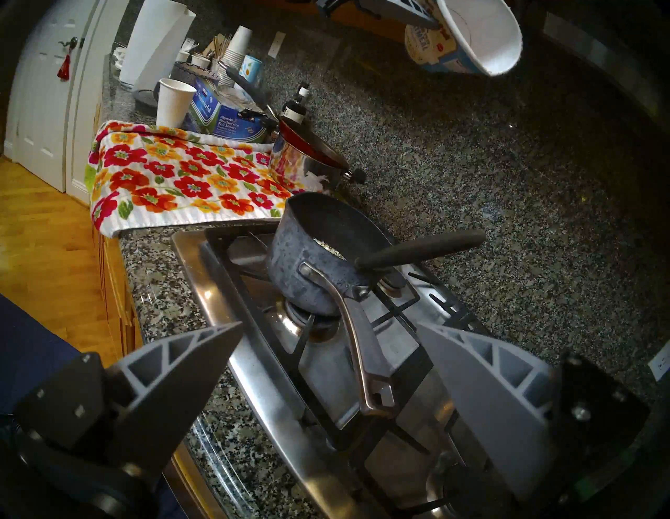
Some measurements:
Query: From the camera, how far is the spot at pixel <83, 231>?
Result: I'd estimate 1.179 m.
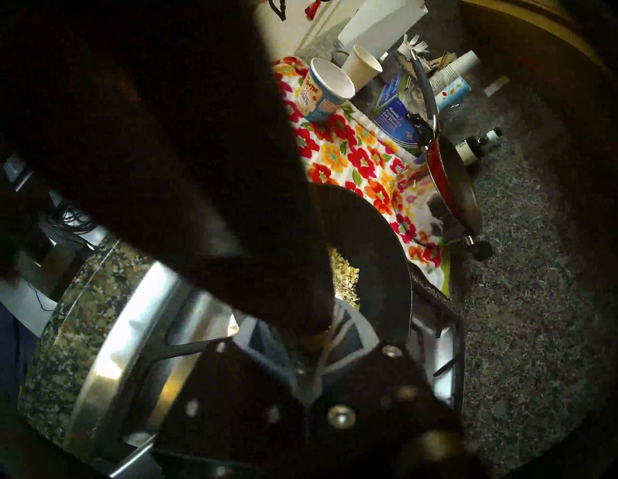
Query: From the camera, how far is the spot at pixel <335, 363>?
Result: I'd estimate 0.074 m.
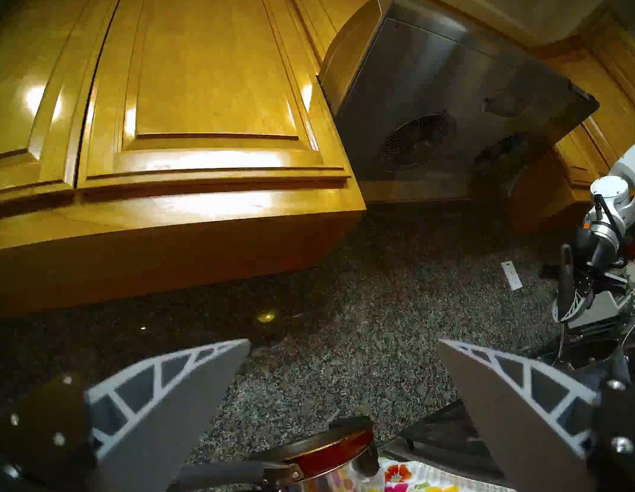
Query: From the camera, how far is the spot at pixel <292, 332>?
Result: I'd estimate 0.658 m.
